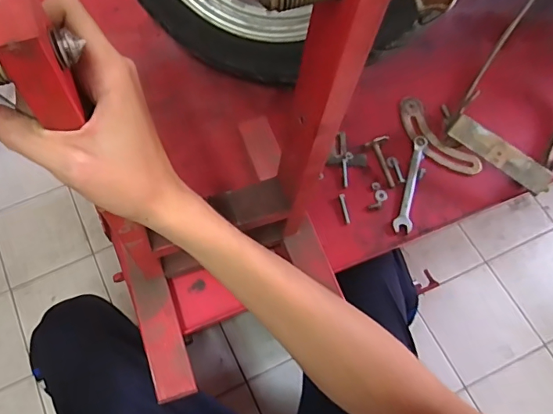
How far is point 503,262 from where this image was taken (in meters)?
1.13

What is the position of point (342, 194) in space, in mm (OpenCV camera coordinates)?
(77, -15, 584)

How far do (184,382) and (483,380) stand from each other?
0.79m

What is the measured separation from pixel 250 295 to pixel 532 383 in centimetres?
95.2

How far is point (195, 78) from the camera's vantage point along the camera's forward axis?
62.7 cm

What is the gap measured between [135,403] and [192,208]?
36.2 cm

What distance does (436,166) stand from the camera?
0.61 metres

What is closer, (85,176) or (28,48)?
(28,48)

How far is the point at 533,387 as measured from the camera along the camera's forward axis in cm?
101.9

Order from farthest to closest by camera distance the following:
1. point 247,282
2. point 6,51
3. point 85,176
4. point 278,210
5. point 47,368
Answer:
point 47,368, point 278,210, point 247,282, point 85,176, point 6,51

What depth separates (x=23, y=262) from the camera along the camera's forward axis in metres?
0.99

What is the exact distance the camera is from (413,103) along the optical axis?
650 millimetres

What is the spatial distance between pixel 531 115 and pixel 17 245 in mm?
1031

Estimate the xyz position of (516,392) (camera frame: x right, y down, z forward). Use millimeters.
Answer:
(489, 390, 1016)

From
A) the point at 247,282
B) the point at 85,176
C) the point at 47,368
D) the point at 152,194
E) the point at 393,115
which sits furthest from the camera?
the point at 393,115

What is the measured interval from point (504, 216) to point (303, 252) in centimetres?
85.2

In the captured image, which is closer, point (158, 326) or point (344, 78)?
point (344, 78)

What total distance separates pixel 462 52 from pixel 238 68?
34.2 cm

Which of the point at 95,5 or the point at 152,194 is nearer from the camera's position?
the point at 152,194

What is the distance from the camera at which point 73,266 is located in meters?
1.00

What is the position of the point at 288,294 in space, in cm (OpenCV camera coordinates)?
(0.5, 6.0, 30.7)

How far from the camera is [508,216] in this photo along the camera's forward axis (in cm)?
119.2

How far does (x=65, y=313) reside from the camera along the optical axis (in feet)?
1.74
